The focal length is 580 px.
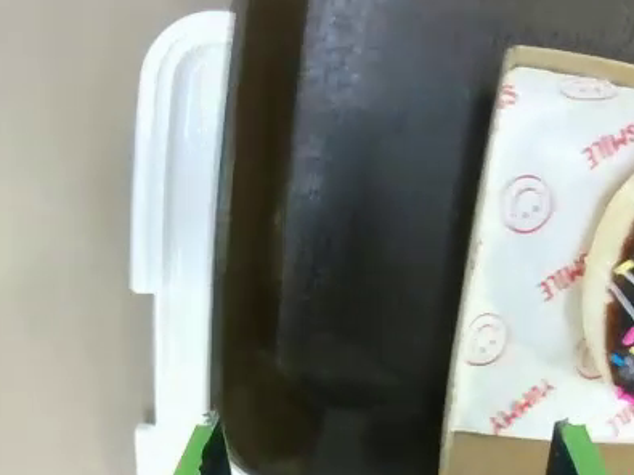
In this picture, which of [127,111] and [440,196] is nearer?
[440,196]

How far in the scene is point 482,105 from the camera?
0.184 metres

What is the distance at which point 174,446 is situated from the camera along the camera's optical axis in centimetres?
40.4

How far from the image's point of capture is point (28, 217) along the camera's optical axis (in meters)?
0.382

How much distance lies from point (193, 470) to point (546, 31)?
17.2 cm

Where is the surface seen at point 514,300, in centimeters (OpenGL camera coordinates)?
(5.8, -1.8, -16.3)

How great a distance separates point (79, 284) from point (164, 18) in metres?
0.193

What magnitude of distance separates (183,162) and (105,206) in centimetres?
6.6

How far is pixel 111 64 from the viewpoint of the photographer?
14.30 inches

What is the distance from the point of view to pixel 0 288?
15.41 inches

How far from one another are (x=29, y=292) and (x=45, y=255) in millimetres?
33

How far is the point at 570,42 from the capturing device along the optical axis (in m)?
0.179

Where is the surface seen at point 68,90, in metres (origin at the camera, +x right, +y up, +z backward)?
(-0.171, 0.102, -0.366)

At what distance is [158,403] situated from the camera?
1.284 feet

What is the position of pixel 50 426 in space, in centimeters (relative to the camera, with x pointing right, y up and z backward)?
(-21.5, -14.6, -41.4)

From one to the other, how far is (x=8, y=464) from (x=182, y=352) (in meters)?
0.205

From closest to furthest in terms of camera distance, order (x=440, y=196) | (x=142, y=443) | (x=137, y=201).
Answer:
(x=440, y=196) < (x=137, y=201) < (x=142, y=443)

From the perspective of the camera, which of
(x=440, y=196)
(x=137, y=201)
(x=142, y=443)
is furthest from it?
(x=142, y=443)

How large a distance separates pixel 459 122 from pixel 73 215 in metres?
0.294

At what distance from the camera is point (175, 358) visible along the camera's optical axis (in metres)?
0.394

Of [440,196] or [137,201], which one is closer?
[440,196]

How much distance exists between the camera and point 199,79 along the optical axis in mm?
354
